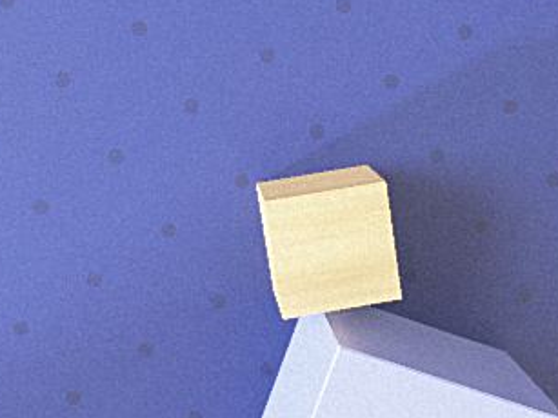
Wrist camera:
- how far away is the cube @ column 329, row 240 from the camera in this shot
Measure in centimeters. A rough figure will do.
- Approximately 28 centimeters
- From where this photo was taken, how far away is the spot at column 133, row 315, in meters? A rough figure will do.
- Approximately 0.31 meters
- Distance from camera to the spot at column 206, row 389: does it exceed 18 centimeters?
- Yes
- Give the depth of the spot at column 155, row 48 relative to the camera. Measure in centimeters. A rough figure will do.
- Approximately 30 centimeters
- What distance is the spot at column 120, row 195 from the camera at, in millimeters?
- Approximately 305 millimeters
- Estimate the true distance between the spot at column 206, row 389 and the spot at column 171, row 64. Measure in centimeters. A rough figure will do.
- Approximately 8 centimeters
